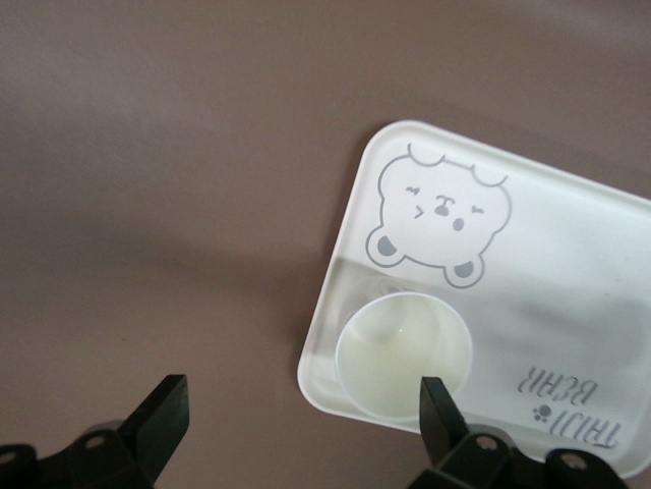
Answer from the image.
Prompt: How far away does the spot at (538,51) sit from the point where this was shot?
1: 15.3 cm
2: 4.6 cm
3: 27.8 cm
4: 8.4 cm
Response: 3: 27.8 cm

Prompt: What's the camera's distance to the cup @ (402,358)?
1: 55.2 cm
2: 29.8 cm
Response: 2: 29.8 cm

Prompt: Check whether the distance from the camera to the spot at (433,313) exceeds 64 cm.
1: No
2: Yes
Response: 1: No

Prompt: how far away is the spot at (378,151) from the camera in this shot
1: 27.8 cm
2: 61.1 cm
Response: 1: 27.8 cm

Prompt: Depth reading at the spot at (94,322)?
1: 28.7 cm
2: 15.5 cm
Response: 1: 28.7 cm

